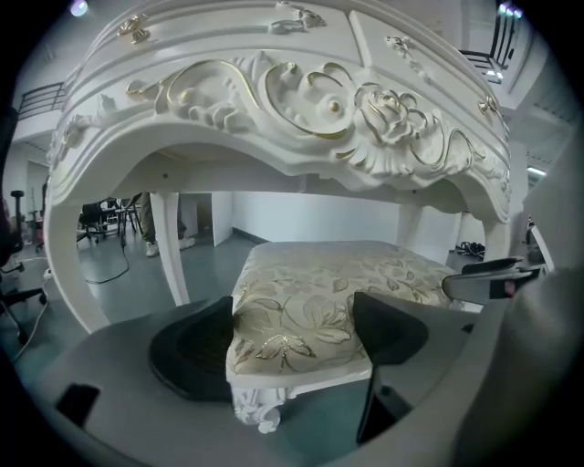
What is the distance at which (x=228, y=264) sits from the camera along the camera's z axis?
1033 mm

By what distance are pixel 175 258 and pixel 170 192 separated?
0.235 m

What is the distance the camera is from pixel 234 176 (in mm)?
312

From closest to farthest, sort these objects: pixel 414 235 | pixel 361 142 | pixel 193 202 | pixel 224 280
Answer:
pixel 361 142 < pixel 414 235 < pixel 224 280 < pixel 193 202

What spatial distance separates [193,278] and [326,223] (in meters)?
1.009

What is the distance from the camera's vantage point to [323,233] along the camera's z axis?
1010mm

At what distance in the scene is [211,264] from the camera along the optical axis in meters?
0.987

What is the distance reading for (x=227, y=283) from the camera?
0.798 meters

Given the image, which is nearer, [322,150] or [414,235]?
[322,150]

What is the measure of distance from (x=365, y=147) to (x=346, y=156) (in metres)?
0.012

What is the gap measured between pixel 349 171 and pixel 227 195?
1.882 m

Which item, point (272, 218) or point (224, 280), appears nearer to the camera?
point (224, 280)

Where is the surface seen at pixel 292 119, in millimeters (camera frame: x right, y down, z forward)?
(-1, -56, 58)

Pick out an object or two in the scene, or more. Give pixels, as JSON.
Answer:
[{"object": "ornate white dressing table", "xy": [300, 99]}, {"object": "stool", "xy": [310, 283]}]

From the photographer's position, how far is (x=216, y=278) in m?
0.827

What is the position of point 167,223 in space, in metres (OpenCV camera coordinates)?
(-0.428, -0.024, 0.364)

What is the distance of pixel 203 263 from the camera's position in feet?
3.291

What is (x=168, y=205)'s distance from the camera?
35.5cm
